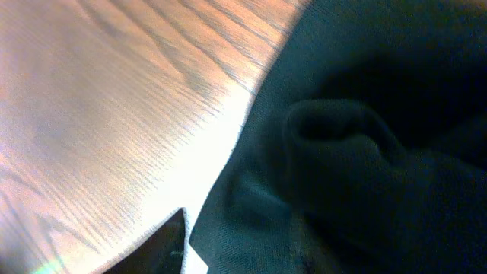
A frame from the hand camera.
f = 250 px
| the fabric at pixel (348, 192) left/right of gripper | right |
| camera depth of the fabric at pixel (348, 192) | 0.10 m |
